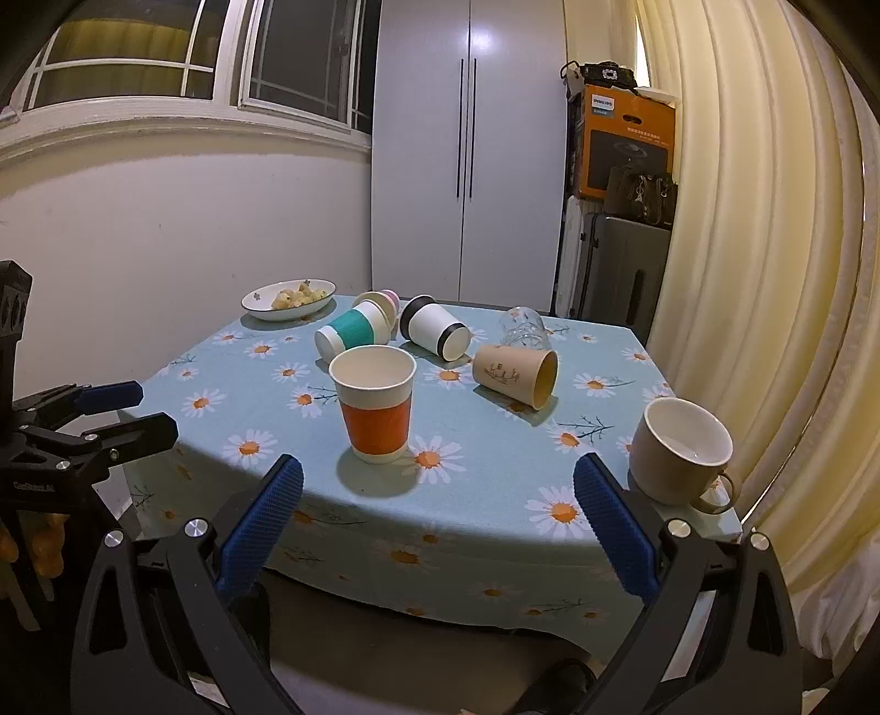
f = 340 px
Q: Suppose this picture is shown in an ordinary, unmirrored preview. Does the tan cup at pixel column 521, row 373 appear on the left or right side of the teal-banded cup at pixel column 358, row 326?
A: right
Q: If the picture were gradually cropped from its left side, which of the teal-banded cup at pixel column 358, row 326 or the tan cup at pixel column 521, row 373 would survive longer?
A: the tan cup
